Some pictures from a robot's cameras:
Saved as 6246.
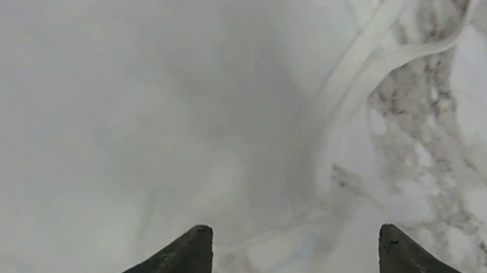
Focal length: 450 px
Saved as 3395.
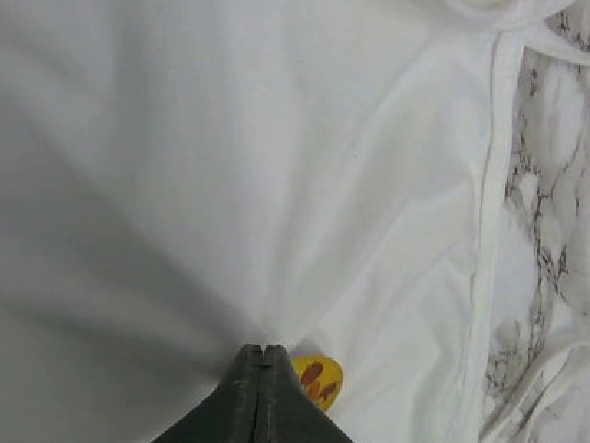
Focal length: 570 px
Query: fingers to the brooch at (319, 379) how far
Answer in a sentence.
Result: It measures 2.7 cm.
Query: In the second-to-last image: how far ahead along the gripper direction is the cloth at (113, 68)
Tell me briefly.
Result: Around 5.7 cm forward.
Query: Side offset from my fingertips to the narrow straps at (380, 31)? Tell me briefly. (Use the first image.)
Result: Maybe 3.4 cm to the right.
